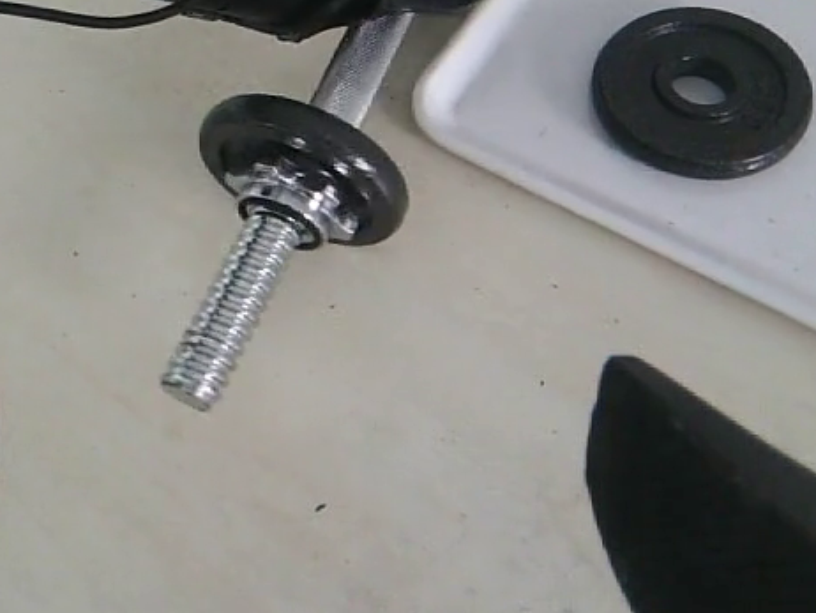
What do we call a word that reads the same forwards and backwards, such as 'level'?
A word that reads the same in both directions is called a palindrome.
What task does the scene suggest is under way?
Loading or unloading dumbbell plates
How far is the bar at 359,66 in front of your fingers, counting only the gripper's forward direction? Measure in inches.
10.5
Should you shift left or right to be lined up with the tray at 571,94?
right
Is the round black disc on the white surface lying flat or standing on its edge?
Lying flat
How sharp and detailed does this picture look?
It looks somewhat soft and low in resolution, though the main objects are still clear.
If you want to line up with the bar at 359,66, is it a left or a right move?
right
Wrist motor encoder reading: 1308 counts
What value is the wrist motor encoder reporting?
The wrist motor encoder is reporting 1308 counts.
